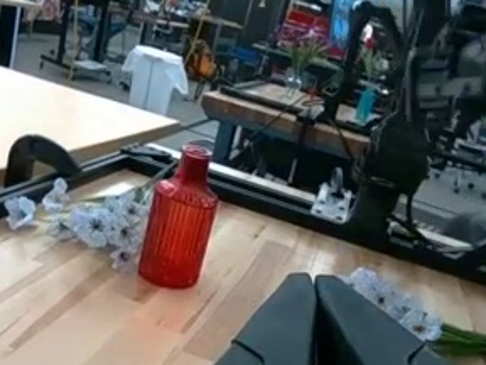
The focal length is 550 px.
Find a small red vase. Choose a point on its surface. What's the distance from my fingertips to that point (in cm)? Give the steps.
Where the fingertips would meet: at (319, 303), depth: about 11.0 cm
Small red vase: at (178, 220), depth: about 49.1 cm
Forward = object depth - fingertip depth = 49.1 - 11.0 = 38.1 cm
Right of the fingertips: about -9.1 cm
Down from the fingertips: about -0.8 cm
Total distance = sqrt(forward^2 + right^2 + down^2) = sqrt(38.1^2 + (-9.1)^2 + (-0.8)^2) = 39.2 cm
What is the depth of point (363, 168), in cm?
74.9
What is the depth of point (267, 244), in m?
0.678
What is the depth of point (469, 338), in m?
0.558
